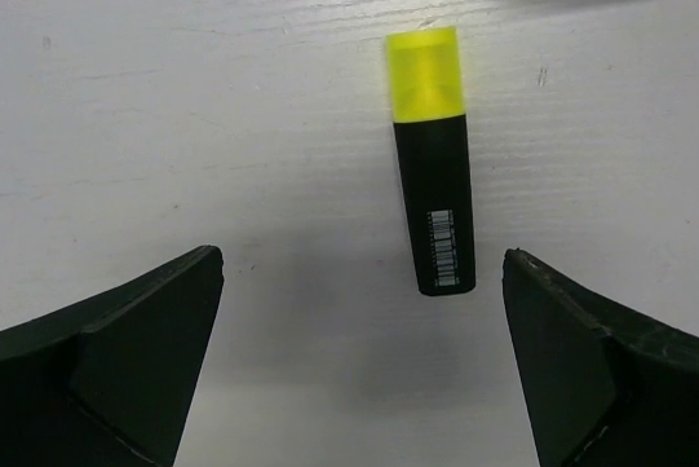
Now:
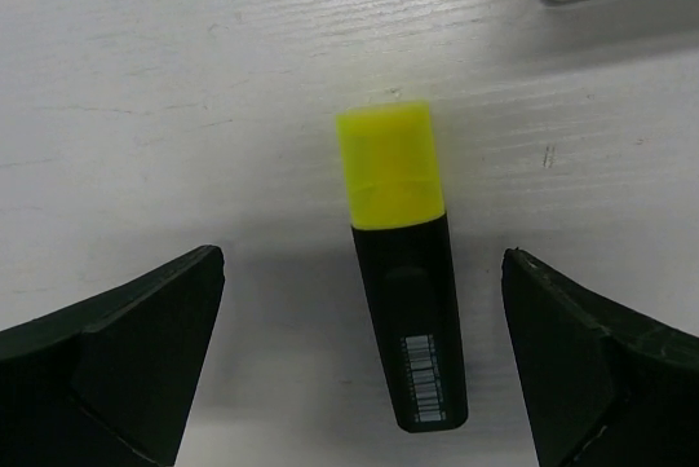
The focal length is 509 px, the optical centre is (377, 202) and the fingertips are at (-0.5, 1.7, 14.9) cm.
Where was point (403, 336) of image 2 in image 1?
[429, 211]
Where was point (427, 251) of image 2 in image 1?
[450, 140]
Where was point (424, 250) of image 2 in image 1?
[448, 138]
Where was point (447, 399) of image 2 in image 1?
[461, 265]
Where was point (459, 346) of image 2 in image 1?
[471, 227]
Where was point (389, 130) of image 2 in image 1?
[427, 44]
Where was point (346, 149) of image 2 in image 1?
[393, 61]
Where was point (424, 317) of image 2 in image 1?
[446, 193]
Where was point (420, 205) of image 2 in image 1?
[447, 104]
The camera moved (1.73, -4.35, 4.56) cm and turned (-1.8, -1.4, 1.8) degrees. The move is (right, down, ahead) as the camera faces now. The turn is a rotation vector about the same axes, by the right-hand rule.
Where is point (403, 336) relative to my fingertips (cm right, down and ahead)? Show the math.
In image 1: (429, 211)
Lens distortion: small
With the camera's turn undone = (429, 211) rotated by (1.8, 1.4, -1.8) degrees = (442, 193)
Parallax in y = 193 - 336 = -143 px
Pixels from centre = 193 - 202 = -9 px
Depth = (focal length * move down - pixels from centre * move ahead) / parallax = (509 * (-4.35) - (-9) * 4.56) / (-143) = (-2214.15 - (-41.04)) / (-143) = -2173.11 / (-143) = 15.2 cm
Right of the camera = (x - centre x) * depth / focal length = (403 - 377) * 15.2 / 509 = 0.8 cm
Down from the camera = (y - centre y) * depth / focal length = (336 - 202) * 15.2 / 509 = 4.0 cm
Offset = (right, down, depth) - fingertips = (0.8, 4.0, 15.2) - (-0.5, 1.7, 14.9) = (1.3, 2.3, 0.3) cm
Between the fingers? maybe
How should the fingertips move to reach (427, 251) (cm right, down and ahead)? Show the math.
In image 1: (450, 140)
Lens distortion: small
With the camera's turn undone = (450, 140) rotated by (1.8, 1.4, -1.8) degrees = (461, 121)
Parallax in y = 121 - 251 = -130 px
Pixels from centre = 121 - 202 = -81 px
Depth = (focal length * move down - pixels from centre * move ahead) / parallax = (509 * (-4.35) - (-81) * 4.56) / (-130) = (-2214.15 - (-369.36)) / (-130) = -1844.79 / (-130) = 14.2 cm
Right of the camera = (x - centre x) * depth / focal length = (427 - 377) * 14.2 / 509 = 1.4 cm
Down from the camera = (y - centre y) * depth / focal length = (251 - 202) * 14.2 / 509 = 1.4 cm
Offset = (right, down, depth) - fingertips = (1.4, 1.4, 14.2) - (-0.5, 1.7, 14.9) = (1.9, -0.3, -0.7) cm
Between the fingers? yes
